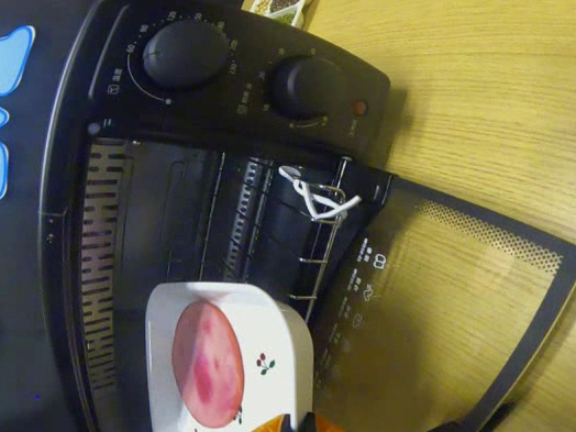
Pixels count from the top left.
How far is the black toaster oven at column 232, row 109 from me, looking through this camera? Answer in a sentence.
From the look of it, the black toaster oven at column 232, row 109 is 6.3 in from the camera.

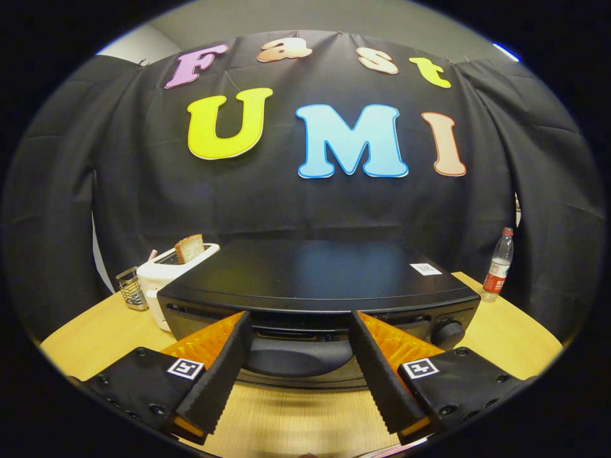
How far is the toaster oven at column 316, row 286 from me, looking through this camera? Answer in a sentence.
From the look of it, the toaster oven at column 316, row 286 is 7.4 in from the camera.

